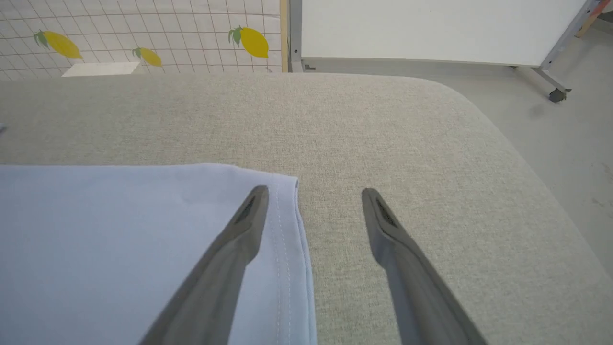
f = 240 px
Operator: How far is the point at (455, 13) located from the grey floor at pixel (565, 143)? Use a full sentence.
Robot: The distance from the point at (455, 13) to the grey floor at pixel (565, 143) is 60.3 cm.
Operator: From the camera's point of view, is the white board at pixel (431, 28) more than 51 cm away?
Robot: Yes.
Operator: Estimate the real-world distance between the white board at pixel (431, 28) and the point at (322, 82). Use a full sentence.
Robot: The actual distance between the white board at pixel (431, 28) and the point at (322, 82) is close to 83.0 cm.
